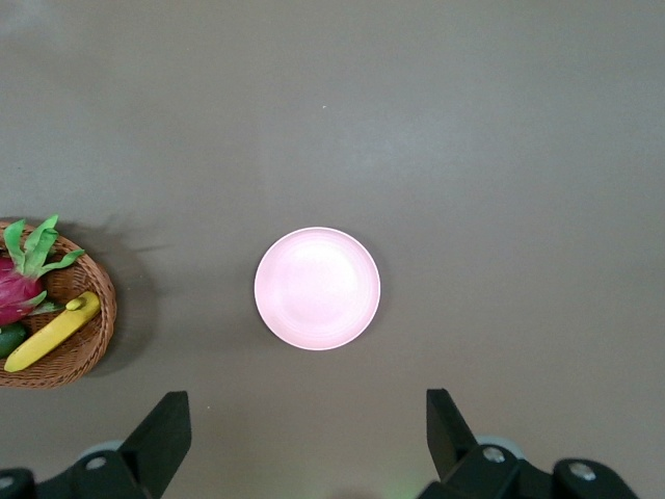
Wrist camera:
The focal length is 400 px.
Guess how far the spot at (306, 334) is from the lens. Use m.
0.649

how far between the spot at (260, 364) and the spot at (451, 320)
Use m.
0.327

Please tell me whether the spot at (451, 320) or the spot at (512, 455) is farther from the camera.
spot at (451, 320)

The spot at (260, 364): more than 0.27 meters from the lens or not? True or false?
True

